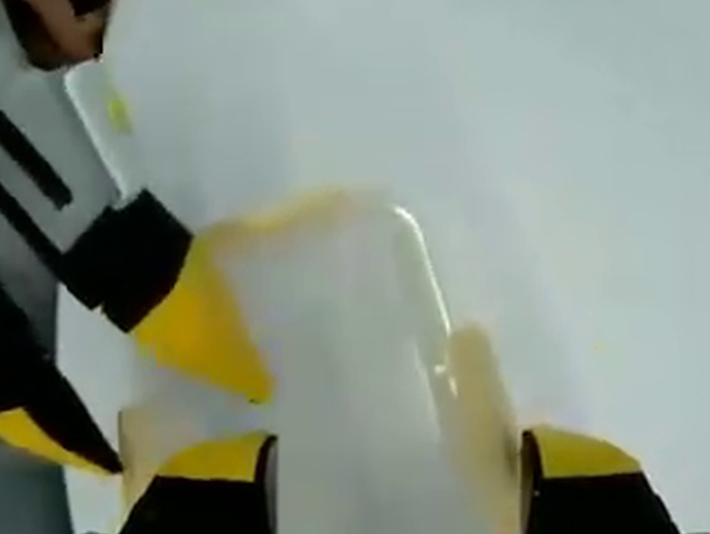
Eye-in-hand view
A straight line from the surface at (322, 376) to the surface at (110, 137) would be one hundred fifty-five millimetres long.
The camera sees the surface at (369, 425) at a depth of two hundred one millimetres.
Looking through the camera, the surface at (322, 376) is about two hundred fifteen millimetres away.
